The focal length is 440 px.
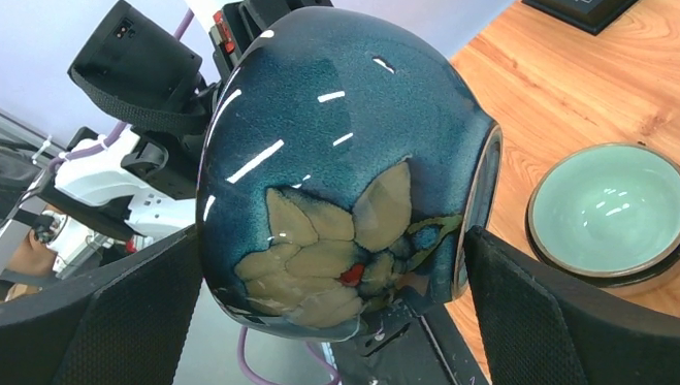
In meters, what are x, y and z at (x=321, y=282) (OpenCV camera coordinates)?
(-0.005, 0.024, 0.119)

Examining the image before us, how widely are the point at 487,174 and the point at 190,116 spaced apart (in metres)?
0.212

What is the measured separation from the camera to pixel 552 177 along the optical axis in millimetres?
399

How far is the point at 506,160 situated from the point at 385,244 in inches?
17.87

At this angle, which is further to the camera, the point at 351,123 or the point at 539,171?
the point at 539,171

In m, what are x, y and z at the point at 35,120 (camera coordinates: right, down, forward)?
(-0.443, -0.106, 0.651)

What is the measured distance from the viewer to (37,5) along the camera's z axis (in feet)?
1.846

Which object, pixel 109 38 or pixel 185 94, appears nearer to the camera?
pixel 109 38

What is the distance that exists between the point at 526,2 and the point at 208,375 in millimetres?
736

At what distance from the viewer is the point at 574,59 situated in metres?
0.537

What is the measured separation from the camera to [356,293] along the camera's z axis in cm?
12.3

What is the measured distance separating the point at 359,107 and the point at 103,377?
3.27 inches

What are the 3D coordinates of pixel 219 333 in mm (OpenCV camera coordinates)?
(-191, 225, 720)

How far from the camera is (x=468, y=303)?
468 mm

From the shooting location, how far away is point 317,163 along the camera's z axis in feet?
0.371

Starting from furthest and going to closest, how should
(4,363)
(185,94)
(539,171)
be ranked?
(539,171), (185,94), (4,363)

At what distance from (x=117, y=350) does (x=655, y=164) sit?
15.53 inches

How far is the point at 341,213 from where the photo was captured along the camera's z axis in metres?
0.113

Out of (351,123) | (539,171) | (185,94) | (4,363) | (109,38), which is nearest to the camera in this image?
(4,363)

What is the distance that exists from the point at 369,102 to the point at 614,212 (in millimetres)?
355

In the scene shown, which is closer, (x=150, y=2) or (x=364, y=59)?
(x=364, y=59)

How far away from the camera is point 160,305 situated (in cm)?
11.6

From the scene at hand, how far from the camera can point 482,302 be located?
0.424 feet
